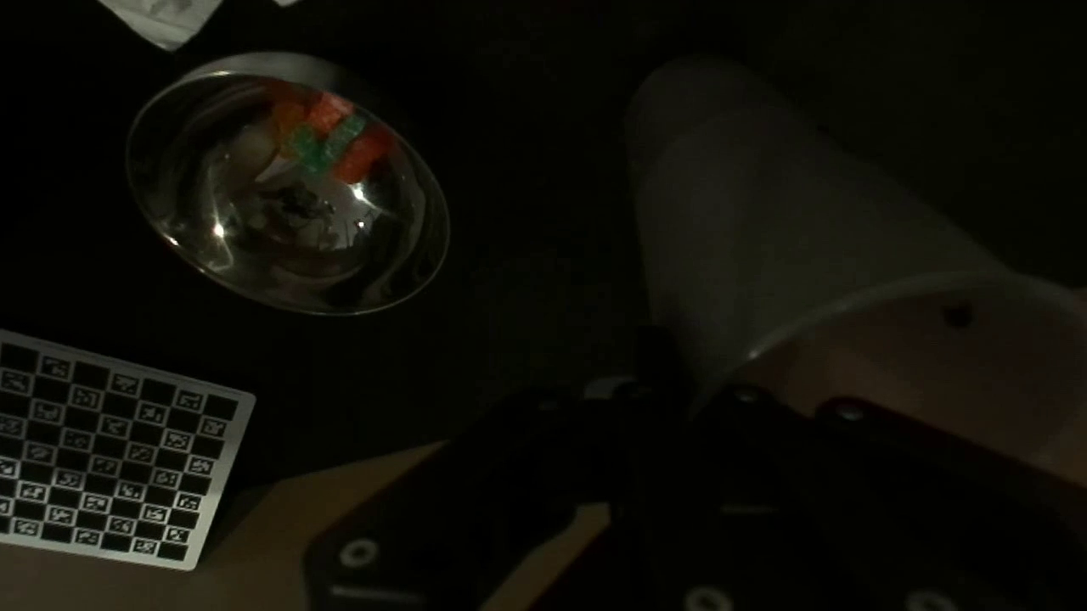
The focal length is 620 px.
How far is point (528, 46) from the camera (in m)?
0.26
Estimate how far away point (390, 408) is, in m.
0.45
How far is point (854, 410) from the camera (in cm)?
11.9
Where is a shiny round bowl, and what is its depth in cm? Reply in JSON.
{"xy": [318, 244], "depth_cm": 28.2}
